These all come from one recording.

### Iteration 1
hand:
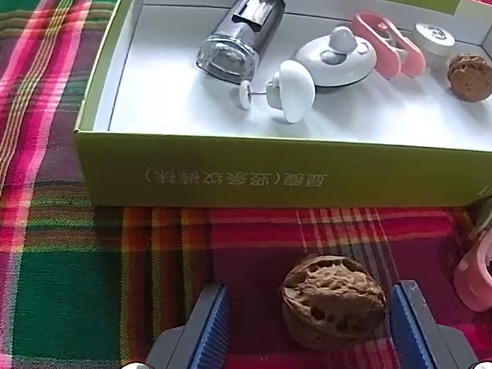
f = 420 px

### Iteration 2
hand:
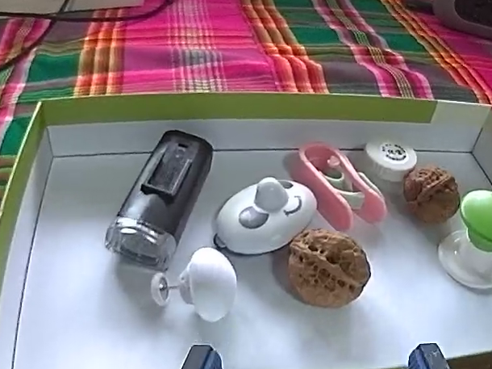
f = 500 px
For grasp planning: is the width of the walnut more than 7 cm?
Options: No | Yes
No
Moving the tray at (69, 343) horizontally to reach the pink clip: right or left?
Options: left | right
right
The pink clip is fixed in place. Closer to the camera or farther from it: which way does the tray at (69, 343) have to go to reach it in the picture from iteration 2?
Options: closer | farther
farther
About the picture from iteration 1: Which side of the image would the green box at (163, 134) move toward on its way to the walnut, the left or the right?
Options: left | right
right
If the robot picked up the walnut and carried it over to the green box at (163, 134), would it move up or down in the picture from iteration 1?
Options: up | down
up
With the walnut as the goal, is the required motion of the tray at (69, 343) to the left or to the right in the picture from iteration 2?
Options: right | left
right
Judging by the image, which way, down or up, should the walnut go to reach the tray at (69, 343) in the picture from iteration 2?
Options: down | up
down
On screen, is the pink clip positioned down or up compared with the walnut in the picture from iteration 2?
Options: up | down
up
